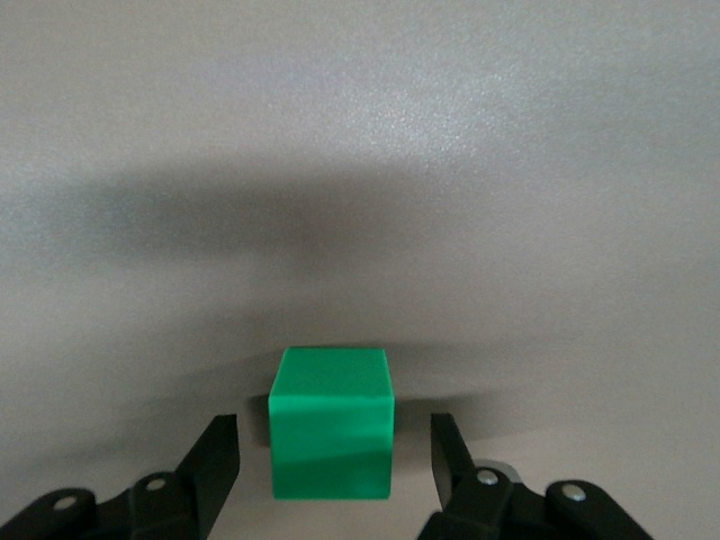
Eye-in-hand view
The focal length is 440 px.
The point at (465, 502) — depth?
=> 9.9 centimetres
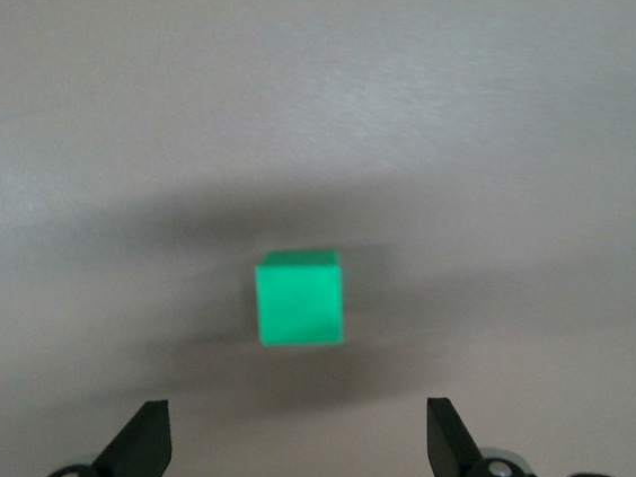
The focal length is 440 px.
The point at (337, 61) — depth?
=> 19.8 centimetres
